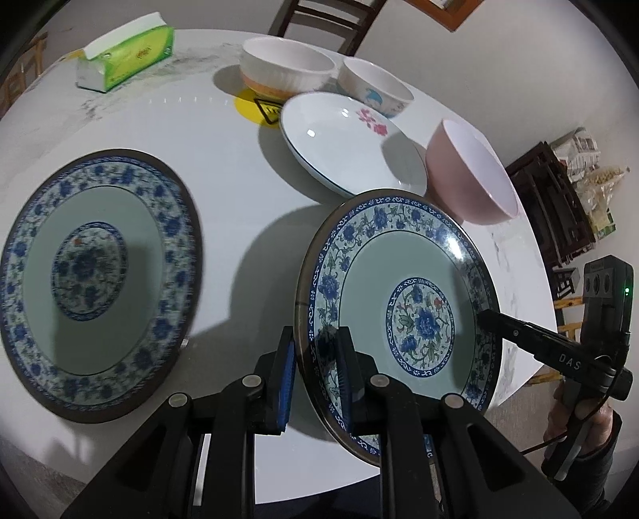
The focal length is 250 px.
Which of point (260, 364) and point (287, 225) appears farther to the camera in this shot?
point (287, 225)

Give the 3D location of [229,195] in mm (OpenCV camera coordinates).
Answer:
(-71, -61, 181)

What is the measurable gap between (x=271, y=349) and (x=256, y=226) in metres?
0.091

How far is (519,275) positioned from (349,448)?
1.457ft

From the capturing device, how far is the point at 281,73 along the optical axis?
18.6cm

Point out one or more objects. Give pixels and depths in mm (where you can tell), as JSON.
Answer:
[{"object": "blue-flowered plate", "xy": [403, 315], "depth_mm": 162}, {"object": "twin plate", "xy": [96, 284]}, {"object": "counter", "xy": [240, 168], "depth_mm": 193}, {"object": "white plate", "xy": [344, 148], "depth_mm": 253}, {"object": "pink bowl", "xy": [471, 176], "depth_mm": 196}]

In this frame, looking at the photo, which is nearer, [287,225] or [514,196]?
[287,225]

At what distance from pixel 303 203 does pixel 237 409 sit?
0.173 metres

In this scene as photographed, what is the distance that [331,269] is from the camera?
0.451 ft

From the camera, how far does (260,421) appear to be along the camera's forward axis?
0.066 meters

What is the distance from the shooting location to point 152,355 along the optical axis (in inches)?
4.38

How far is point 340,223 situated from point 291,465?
166 mm

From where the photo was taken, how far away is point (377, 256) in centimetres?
16.1

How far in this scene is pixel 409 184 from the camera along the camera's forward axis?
0.249 meters

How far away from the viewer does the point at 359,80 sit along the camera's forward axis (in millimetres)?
231

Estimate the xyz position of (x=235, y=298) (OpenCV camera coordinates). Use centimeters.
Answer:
(-5.6, 1.8, 15.7)

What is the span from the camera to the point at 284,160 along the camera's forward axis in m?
0.214

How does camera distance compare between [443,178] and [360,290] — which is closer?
[360,290]
